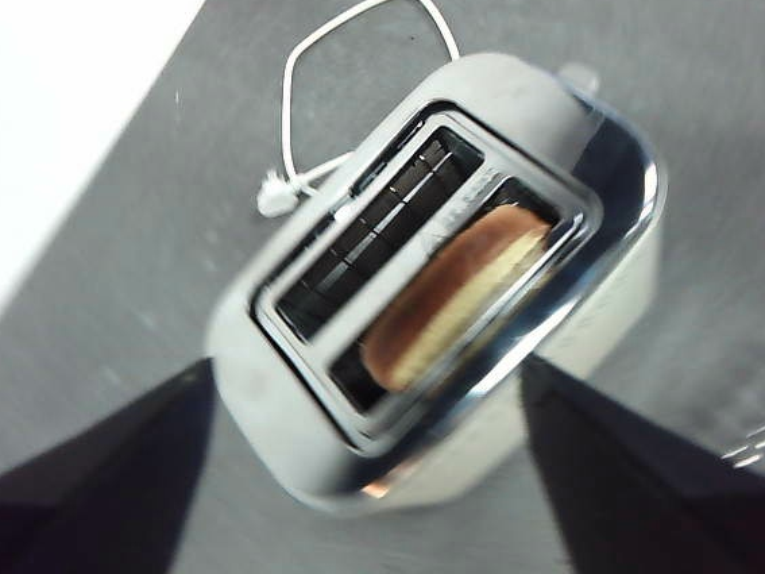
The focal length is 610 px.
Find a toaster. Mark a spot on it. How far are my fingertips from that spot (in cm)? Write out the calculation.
Where the fingertips would meet: pixel (372, 397), depth ≈ 12.3 cm
Toaster: pixel (494, 131), depth ≈ 32.2 cm
Forward = object depth − fingertip depth = 32.2 − 12.3 = 19.9 cm
Right of the fingertips ≈ 6.6 cm
Down from the fingertips ≈ -9.2 cm
Distance = √(forward² + right² + down²) = √(19.9² + 6.6² + (-9.2)²) = 22.9 cm
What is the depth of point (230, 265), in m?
0.60
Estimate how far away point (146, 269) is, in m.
0.64
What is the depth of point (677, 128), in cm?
46.7
